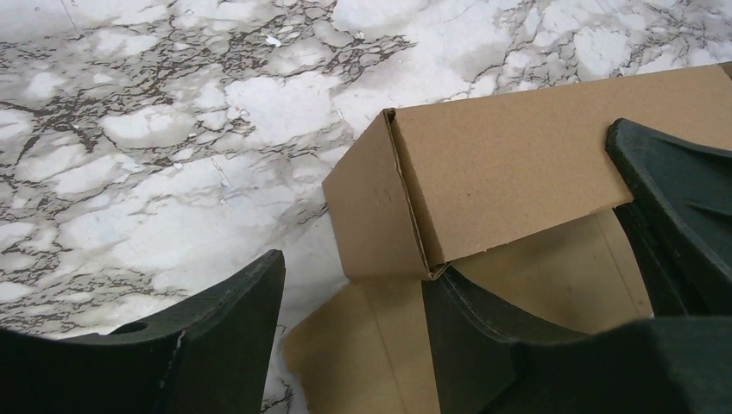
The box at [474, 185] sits 11.6 centimetres from the camera.
